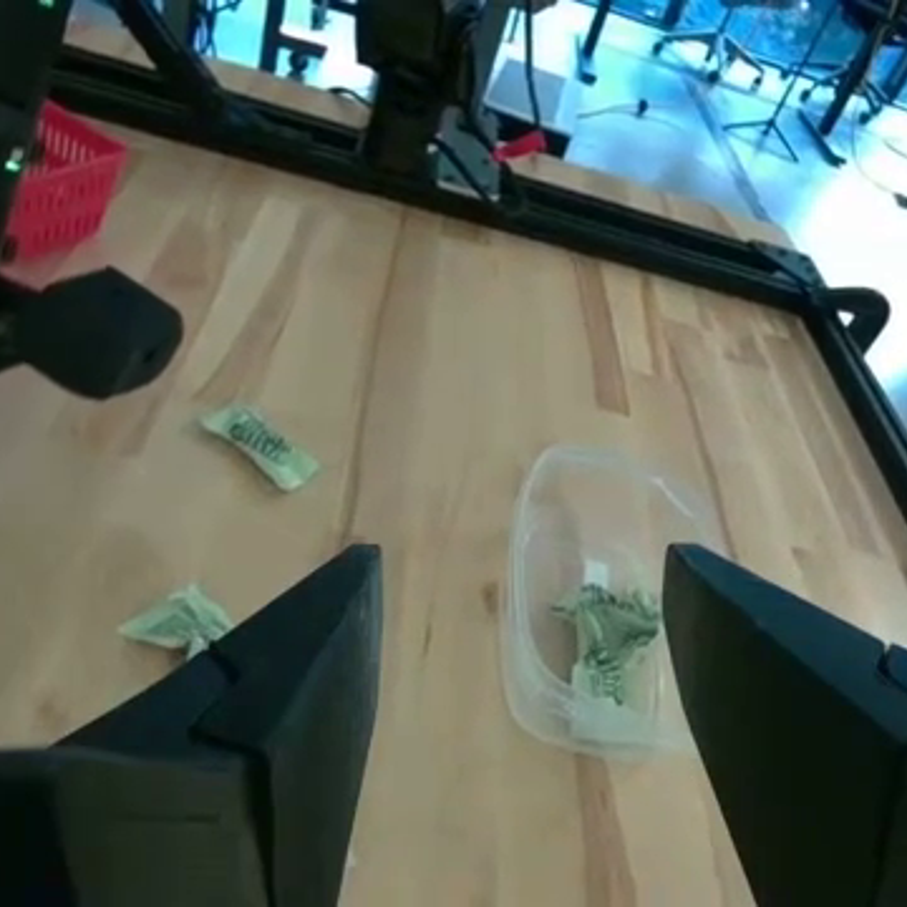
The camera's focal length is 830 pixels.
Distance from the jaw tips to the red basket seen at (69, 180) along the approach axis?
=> 0.374 meters
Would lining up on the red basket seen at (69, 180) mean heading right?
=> no
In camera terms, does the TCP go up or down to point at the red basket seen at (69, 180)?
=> up
